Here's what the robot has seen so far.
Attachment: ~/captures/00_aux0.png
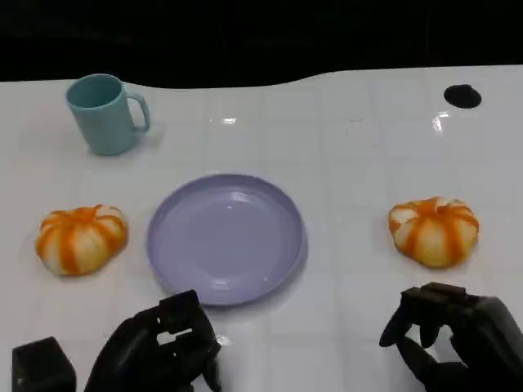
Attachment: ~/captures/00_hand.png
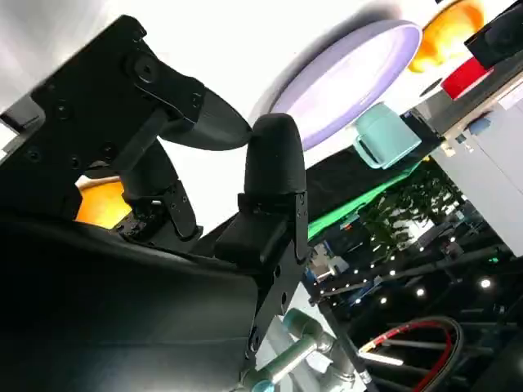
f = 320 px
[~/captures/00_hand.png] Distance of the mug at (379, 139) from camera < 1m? yes
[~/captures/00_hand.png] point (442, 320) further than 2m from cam yes
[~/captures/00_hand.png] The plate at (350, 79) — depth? 0.35m
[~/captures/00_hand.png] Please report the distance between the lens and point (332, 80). 0.33m
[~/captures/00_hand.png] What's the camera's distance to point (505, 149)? 2.01m
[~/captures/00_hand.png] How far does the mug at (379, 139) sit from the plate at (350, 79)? 0.20m
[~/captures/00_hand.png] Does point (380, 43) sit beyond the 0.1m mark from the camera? yes
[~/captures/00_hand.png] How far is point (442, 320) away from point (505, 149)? 2.62m
